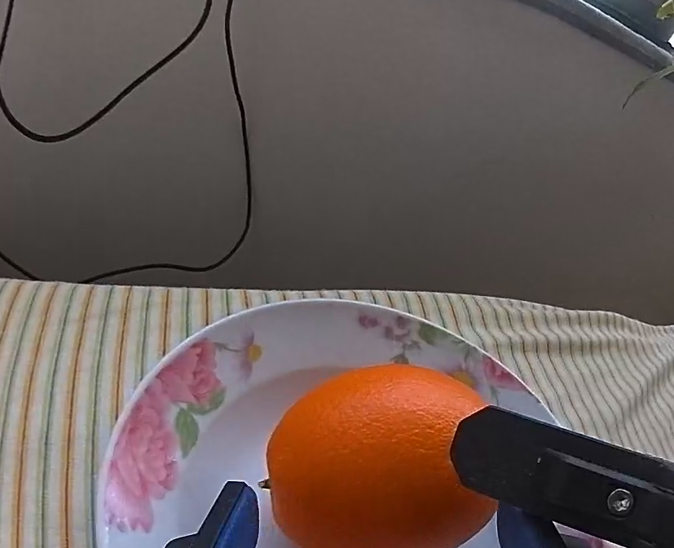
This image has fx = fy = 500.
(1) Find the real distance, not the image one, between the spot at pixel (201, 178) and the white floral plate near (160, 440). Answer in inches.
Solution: About 11.6 in.
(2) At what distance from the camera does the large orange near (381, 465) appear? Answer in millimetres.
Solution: Maybe 118 mm.
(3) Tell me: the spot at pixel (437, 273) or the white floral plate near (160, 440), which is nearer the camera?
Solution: The white floral plate near (160, 440) is in front.
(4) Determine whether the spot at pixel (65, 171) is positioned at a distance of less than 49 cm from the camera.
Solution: Yes.
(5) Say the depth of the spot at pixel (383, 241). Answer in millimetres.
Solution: Approximately 495 mm.
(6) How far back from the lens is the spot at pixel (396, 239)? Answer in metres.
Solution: Close to 0.495 m.
